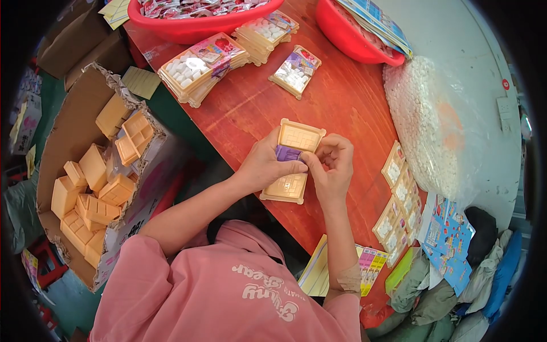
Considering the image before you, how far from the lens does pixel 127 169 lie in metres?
0.430

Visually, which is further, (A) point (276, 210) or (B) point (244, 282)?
(A) point (276, 210)

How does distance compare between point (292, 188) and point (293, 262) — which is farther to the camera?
point (293, 262)

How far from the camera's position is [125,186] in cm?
37.3

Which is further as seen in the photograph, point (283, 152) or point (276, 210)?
point (276, 210)

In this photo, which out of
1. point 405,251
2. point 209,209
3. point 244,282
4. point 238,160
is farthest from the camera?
point 405,251

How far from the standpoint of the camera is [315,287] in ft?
1.218

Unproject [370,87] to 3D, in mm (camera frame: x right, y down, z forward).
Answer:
(303, -274, 401)

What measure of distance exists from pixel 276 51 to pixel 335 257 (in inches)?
17.81

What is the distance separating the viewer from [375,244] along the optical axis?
0.432 metres

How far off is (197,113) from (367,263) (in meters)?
0.587

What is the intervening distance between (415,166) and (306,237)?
448 mm

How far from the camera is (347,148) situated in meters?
0.237

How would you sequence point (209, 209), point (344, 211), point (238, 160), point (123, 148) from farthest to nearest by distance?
point (123, 148), point (238, 160), point (344, 211), point (209, 209)

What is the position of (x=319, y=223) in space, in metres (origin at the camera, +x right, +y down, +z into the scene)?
(0.111, 0.096, 0.364)

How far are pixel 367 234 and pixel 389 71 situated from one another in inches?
20.49

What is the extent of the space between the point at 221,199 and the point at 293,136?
14.5 cm

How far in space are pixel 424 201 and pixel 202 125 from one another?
2.919 feet

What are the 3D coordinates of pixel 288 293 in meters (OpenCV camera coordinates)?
(0.032, 0.186, 0.242)

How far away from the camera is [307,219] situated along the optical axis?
0.357m

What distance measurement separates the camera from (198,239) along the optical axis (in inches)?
12.46

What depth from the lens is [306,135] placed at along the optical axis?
0.267 m

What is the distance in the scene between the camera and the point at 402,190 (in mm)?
444
